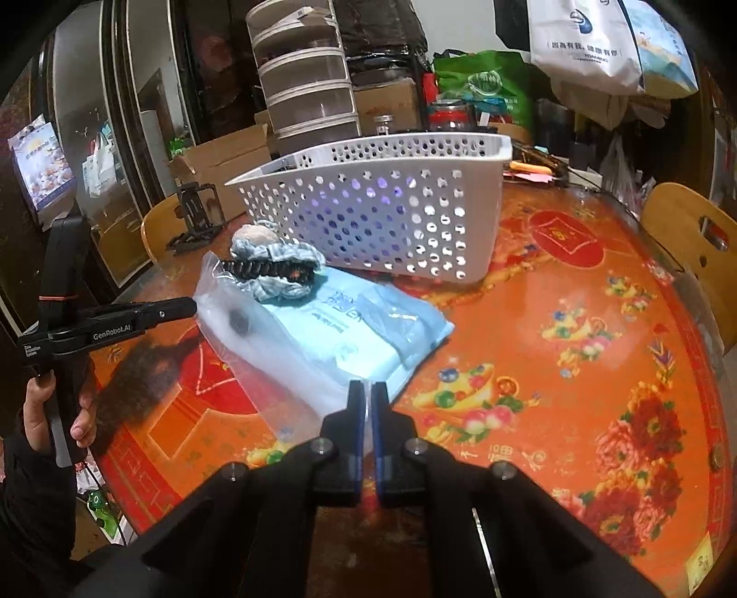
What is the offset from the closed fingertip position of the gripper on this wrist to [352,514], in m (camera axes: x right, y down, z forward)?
(-0.009, 0.073, 0.000)

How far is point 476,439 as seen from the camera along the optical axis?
15.0 cm

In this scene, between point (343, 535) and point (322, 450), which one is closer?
point (322, 450)

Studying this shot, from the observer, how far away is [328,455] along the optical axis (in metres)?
0.08

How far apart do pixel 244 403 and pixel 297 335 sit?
0.07m

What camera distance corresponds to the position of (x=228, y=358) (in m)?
0.23

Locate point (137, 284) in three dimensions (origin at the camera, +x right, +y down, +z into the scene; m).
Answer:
(-0.485, -0.067, 0.455)

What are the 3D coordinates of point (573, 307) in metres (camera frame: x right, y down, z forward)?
(0.191, -0.007, 0.209)

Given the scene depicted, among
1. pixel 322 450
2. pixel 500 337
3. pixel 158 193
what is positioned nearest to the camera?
pixel 322 450

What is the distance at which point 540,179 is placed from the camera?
0.44 metres

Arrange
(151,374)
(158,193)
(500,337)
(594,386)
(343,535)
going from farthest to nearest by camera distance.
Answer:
1. (158,193)
2. (151,374)
3. (500,337)
4. (594,386)
5. (343,535)

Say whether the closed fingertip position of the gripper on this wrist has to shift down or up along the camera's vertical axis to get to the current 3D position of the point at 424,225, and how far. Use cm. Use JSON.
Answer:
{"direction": "up", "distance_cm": 10.9}

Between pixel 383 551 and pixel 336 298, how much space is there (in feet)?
0.60

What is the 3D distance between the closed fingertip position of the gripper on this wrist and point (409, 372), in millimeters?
59

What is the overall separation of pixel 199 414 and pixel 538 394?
258mm

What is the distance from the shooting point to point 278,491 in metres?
0.06

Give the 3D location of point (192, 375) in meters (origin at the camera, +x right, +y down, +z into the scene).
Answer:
(-0.165, 0.057, 0.231)

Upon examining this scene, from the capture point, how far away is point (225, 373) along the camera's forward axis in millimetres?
226

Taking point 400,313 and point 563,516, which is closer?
point 563,516

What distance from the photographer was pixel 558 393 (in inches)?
6.13

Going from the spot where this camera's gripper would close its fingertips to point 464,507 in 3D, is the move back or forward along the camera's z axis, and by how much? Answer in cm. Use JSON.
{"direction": "back", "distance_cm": 7.5}

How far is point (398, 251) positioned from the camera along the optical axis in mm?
248

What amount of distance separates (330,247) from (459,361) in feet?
0.55

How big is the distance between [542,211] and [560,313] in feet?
0.84

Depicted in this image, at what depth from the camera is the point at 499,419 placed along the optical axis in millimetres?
155

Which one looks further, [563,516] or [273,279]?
[273,279]

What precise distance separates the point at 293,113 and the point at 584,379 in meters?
0.77
